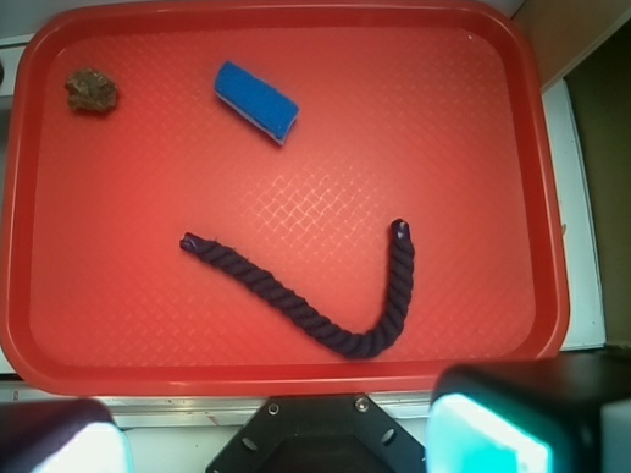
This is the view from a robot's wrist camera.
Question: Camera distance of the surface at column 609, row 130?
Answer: approx. 31.0 centimeters

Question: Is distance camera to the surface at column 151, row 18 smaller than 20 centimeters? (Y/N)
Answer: N

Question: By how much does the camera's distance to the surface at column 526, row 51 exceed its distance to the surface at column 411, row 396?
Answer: approx. 4.6 centimeters

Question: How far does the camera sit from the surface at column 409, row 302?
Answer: approx. 28.9 centimeters

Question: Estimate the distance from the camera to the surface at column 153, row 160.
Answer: approx. 29.6 centimeters

